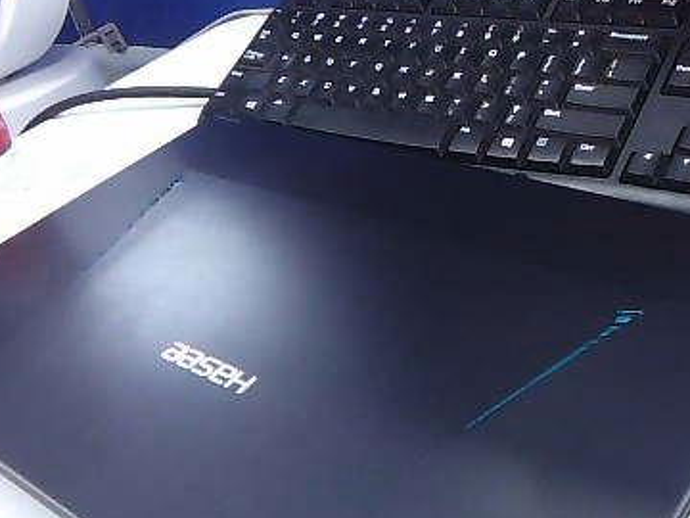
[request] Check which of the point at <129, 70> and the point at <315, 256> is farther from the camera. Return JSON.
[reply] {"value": "point at <129, 70>"}
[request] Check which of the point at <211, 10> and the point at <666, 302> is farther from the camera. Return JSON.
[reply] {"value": "point at <211, 10>"}
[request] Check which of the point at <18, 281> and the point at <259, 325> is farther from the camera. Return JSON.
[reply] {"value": "point at <18, 281>"}
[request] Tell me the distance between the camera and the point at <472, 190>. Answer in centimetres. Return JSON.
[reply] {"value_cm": 40.8}
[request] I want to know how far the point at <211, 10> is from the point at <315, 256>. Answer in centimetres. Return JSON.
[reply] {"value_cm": 52.0}
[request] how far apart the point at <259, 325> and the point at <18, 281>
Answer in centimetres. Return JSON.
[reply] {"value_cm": 13.8}
